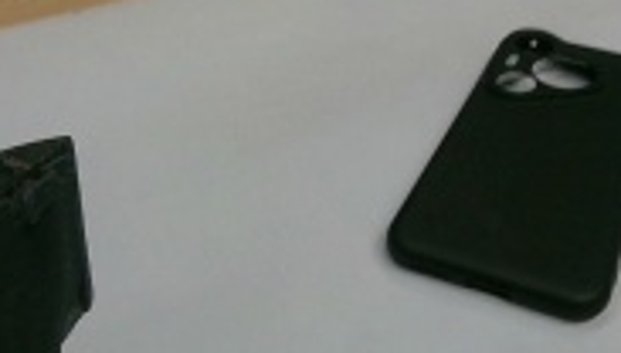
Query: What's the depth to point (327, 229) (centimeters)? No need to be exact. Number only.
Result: 27
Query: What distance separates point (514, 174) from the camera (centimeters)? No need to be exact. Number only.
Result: 28
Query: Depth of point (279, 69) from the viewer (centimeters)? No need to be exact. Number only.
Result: 35
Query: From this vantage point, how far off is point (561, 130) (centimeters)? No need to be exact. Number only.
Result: 29
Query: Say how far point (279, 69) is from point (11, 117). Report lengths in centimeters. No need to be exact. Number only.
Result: 12
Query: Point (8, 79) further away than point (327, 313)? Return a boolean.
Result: true
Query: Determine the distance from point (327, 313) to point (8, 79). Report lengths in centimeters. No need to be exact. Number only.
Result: 20
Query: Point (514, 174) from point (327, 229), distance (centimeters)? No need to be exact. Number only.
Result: 7
